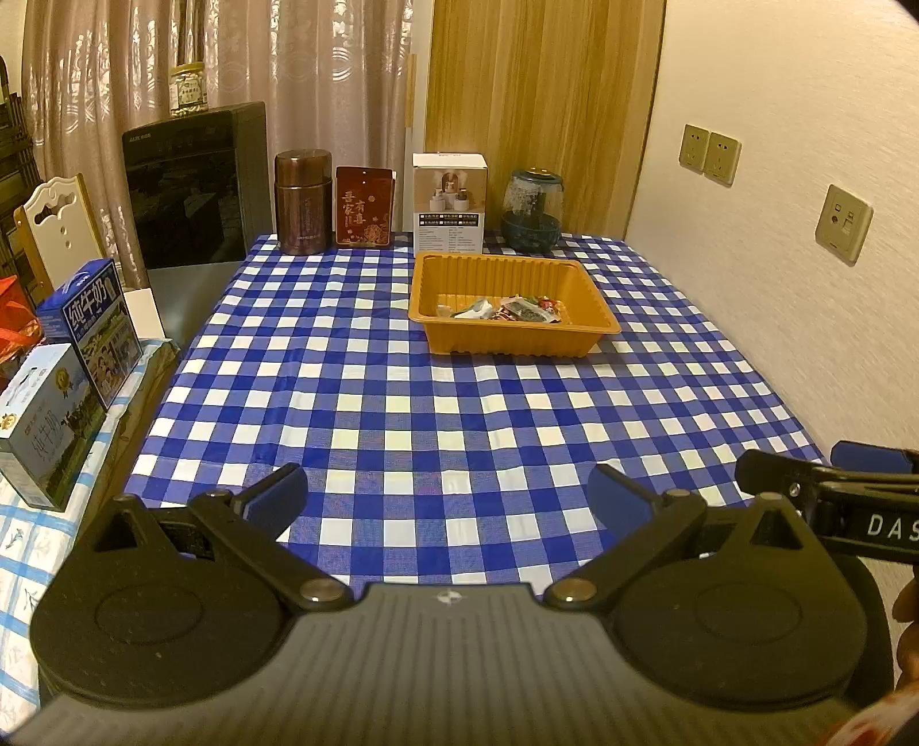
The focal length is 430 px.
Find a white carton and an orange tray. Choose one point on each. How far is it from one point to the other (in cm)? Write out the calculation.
White carton: at (448, 182), depth: about 72.5 cm
Orange tray: at (454, 280), depth: about 69.2 cm
Offset across the image: about 19.1 cm
Depth offset = 72.5 - 69.2 = 3.3 cm
Straight-line distance = sqrt(offset across the image^2 + depth offset^2) = sqrt(19.1^2 + 3.3^2) = 19.4 cm
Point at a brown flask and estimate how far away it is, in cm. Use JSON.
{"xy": [301, 172], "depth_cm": 69.8}
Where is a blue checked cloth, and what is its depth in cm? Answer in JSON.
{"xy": [445, 467], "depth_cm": 41.8}
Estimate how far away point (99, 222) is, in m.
1.456
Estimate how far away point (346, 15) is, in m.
1.180
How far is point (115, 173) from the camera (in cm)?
134.7
